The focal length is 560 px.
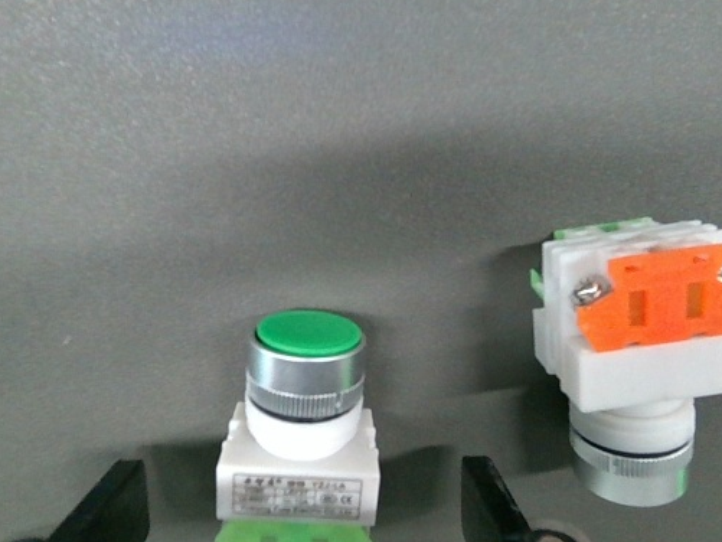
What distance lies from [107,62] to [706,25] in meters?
0.134

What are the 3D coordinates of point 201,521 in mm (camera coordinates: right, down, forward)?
(-46, 73, 158)

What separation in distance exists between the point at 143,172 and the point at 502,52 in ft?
0.284

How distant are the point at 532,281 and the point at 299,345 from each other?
6.2 centimetres

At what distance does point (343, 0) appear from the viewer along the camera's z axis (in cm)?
12.2

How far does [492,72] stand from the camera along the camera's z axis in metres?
0.128

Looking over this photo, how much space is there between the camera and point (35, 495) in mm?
152

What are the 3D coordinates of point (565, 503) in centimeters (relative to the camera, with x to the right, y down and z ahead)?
(6.0, 6.8, 16.3)

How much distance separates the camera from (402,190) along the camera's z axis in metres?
0.134

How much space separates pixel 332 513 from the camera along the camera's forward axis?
12.6 centimetres

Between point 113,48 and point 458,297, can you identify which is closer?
point 113,48

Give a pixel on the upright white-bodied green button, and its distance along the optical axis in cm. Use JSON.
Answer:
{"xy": [303, 433], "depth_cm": 12.1}

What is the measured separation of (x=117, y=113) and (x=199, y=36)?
0.084 feet

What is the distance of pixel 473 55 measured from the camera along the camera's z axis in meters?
0.127

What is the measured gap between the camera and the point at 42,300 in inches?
5.38

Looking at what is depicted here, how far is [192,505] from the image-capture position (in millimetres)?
156
